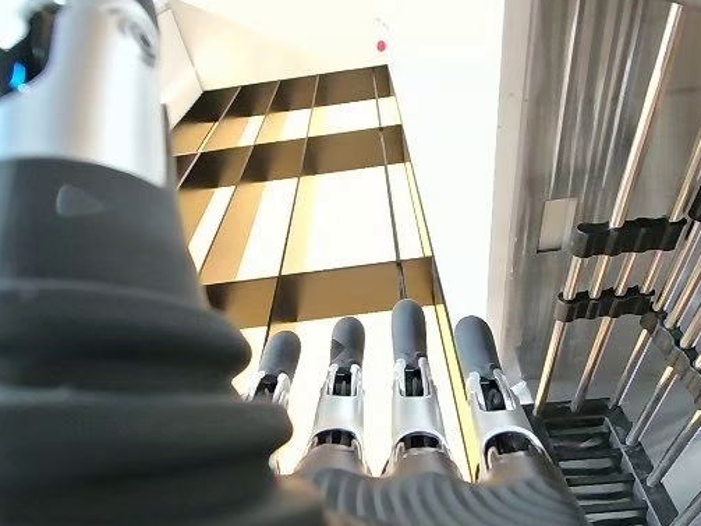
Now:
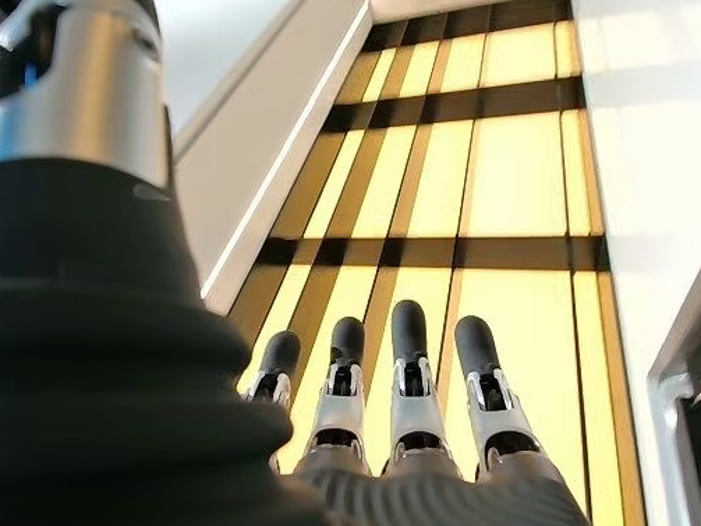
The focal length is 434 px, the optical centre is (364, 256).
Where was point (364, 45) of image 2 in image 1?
[191, 108]
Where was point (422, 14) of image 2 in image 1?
[254, 82]
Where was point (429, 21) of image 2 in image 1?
[261, 88]
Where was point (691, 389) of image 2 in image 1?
[530, 396]
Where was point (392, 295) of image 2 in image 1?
hidden
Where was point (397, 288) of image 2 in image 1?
hidden
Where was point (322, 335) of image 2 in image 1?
hidden
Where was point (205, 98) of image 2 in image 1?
out of view
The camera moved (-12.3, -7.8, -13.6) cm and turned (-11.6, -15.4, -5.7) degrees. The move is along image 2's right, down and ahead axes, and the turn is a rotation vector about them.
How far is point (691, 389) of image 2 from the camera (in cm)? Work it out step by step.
Same point in image 1: (530, 396)
Lens distortion: too large to triangulate
Depth ≈ 50.0 cm
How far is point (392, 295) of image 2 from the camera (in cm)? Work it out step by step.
Same point in image 1: hidden, so can't triangulate
Depth ≈ 92.1 cm
